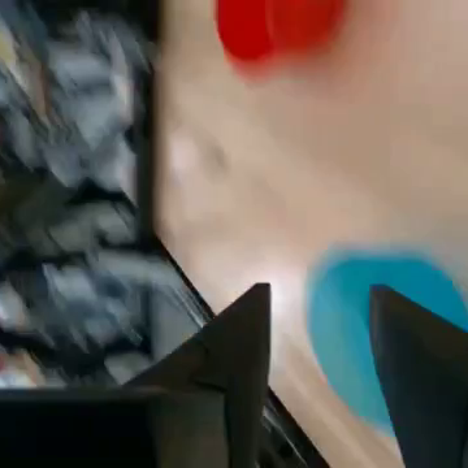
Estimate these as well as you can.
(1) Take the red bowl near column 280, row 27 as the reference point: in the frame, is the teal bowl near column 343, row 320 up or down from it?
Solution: down
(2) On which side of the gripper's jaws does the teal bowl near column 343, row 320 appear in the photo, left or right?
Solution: right
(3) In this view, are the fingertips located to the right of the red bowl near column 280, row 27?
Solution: Yes.
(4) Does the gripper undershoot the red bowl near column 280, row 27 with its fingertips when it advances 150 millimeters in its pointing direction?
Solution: Yes.
